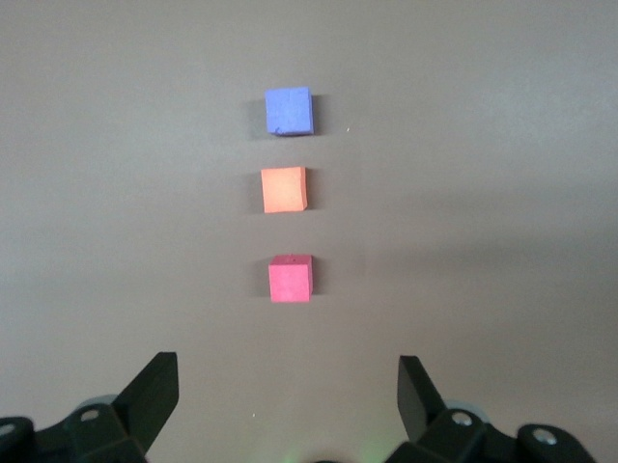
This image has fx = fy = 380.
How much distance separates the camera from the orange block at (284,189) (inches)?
Seen from the camera, the orange block at (284,189) lies at a depth of 21.3 inches.

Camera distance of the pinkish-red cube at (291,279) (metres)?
The pinkish-red cube at (291,279) is at a depth of 0.569 metres.

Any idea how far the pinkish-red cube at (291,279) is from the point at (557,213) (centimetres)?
Taking depth into account, the pinkish-red cube at (291,279) and the point at (557,213) are 42.3 centimetres apart.

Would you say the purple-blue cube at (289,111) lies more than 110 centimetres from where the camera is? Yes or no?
no

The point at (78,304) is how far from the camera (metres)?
Relative to the camera, the point at (78,304) sits at a depth of 0.670 metres.

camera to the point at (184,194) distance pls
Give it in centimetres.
The estimated depth of the point at (184,194) from the camera is 61.6 centimetres.

